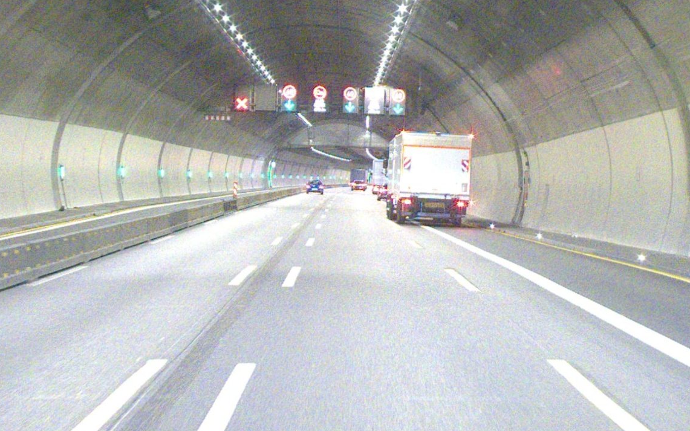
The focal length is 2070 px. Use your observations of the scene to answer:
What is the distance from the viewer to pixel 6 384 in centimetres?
1501

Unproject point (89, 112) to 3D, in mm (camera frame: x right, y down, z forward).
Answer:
(-8885, -3575, 72098)

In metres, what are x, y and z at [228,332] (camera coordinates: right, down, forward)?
(-1.11, 1.11, 19.76)

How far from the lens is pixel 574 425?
1278cm

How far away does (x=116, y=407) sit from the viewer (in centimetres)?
1340

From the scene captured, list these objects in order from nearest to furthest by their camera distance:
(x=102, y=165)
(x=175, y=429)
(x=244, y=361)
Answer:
(x=175, y=429)
(x=244, y=361)
(x=102, y=165)

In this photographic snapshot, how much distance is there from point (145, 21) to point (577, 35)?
749 inches

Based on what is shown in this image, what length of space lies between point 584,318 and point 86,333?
19.0 feet

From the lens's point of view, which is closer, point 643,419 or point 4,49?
point 643,419

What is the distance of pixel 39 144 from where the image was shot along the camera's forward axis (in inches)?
2485

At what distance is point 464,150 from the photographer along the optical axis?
73.9m

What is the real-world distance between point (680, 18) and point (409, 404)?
2578cm

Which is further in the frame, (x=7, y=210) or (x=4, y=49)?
(x=7, y=210)

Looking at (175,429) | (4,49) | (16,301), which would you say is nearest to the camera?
(175,429)

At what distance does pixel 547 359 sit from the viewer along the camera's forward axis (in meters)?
17.1

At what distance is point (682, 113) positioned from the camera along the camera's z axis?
4382cm

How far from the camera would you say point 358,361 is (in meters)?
17.0

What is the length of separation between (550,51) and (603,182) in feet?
13.3

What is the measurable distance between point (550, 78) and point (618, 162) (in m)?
8.62

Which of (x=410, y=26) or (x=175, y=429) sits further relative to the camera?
(x=410, y=26)

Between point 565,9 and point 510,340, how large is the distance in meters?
32.0

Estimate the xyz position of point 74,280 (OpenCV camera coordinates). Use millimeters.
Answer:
(-3794, 909, 29097)

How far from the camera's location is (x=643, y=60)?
45379mm
